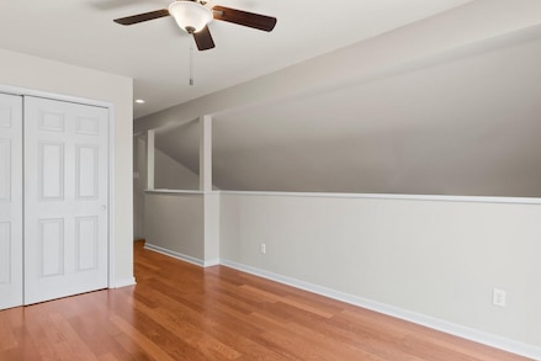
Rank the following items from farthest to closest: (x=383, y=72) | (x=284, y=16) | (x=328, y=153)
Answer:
(x=328, y=153) → (x=383, y=72) → (x=284, y=16)

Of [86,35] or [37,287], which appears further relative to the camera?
[37,287]

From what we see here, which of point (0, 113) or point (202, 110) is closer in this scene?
point (0, 113)

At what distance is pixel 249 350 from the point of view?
2345 millimetres

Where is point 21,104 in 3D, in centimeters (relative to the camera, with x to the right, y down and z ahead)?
(-232, -71, 316)

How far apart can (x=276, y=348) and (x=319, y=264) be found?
1296 millimetres

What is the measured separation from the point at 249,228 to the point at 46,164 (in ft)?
7.57

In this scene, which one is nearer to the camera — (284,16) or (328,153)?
(284,16)

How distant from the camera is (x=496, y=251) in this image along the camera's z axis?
8.16 feet

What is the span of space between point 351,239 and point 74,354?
2.41 meters

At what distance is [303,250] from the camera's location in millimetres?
3723

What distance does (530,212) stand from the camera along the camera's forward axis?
2364mm

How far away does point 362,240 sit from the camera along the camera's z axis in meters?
3.23

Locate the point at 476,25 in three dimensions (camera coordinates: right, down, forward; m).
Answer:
(1.39, -1.05, 2.33)

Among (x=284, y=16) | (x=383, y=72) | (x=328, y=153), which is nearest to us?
(x=284, y=16)

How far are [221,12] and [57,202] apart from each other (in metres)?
2.57

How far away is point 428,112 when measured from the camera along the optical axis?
333 centimetres

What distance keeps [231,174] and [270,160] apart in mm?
1359

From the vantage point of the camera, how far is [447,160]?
3831 millimetres

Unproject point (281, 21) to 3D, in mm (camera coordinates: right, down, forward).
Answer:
(83, -1189, 2570)

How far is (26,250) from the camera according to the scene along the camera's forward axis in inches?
126

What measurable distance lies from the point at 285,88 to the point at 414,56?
1336mm

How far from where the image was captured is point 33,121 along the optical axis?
322 centimetres
